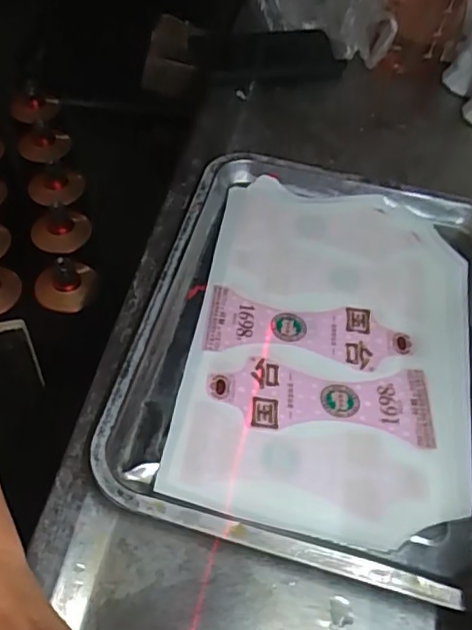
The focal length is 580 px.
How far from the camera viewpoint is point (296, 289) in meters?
0.471

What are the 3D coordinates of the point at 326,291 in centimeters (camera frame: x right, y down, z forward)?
(7.0, -1.7, 47.2)

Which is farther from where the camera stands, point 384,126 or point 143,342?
point 384,126

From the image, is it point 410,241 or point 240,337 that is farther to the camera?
point 410,241

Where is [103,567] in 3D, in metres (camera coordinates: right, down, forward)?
(-0.076, 0.144, 0.319)

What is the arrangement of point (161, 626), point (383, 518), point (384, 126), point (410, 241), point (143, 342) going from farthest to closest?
1. point (384, 126)
2. point (410, 241)
3. point (143, 342)
4. point (383, 518)
5. point (161, 626)

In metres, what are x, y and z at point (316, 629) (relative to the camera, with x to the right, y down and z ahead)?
(0.044, 0.173, 0.317)

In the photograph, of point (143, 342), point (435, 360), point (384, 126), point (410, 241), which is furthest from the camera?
point (384, 126)

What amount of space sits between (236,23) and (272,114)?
0.259 metres

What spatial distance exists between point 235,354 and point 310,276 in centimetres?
9.9

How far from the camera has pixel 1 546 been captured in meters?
0.236

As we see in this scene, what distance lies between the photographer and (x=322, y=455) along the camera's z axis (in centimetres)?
38.2

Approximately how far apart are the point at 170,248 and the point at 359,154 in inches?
10.14

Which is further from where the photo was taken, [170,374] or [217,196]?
[217,196]

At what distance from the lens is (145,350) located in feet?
1.304

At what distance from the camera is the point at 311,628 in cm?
31.7

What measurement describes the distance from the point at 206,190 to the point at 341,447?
9.68 inches

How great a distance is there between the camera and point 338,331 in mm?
451

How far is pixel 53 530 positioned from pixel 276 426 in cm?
15.8

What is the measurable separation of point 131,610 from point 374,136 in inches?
20.37

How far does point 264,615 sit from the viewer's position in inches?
12.51

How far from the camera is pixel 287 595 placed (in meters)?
0.326

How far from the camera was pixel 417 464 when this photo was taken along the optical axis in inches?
15.18
